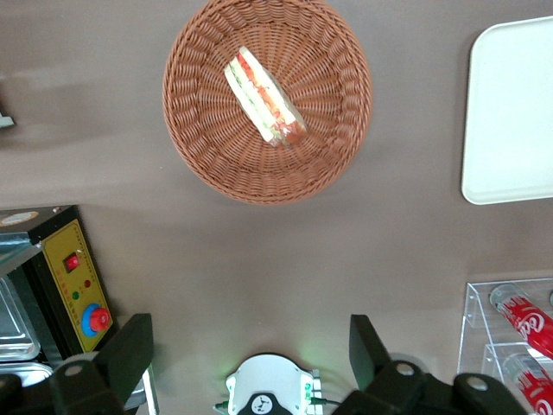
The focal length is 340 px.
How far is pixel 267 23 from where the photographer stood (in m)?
0.465

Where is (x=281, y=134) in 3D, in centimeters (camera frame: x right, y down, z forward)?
(0.3, -9.4, 40.5)

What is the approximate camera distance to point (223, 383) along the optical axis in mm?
749

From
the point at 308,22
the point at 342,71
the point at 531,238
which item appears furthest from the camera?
the point at 531,238

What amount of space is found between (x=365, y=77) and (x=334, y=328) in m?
0.474

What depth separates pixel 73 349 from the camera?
1.859ft

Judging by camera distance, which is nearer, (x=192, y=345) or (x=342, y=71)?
(x=342, y=71)

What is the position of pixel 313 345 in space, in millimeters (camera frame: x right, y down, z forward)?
(71, 277, 695)

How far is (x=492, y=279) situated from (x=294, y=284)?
1.210 ft

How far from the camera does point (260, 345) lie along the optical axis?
0.702 m

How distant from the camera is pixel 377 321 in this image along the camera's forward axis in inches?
26.17

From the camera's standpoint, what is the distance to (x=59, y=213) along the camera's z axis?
55.5cm

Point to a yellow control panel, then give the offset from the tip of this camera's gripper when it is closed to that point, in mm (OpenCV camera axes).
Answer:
(73, 277), offset (-341, 59, 409)

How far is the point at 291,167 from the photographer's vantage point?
540mm

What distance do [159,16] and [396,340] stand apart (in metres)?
0.710

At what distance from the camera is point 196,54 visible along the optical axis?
1.542ft

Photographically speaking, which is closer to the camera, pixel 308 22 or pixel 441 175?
pixel 308 22

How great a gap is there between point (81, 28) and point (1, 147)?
0.253 m
